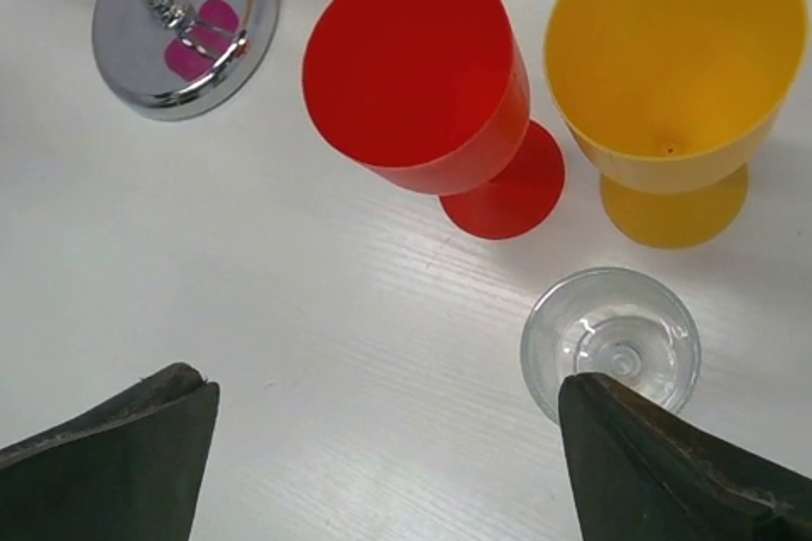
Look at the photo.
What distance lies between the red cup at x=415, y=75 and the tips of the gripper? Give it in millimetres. 205 millimetres.
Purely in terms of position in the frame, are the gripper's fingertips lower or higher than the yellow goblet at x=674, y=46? Lower.
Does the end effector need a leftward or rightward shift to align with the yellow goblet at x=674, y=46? Right.
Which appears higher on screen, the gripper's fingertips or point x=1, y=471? The gripper's fingertips.
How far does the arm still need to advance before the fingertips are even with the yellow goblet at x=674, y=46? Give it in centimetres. 18.5 centimetres.
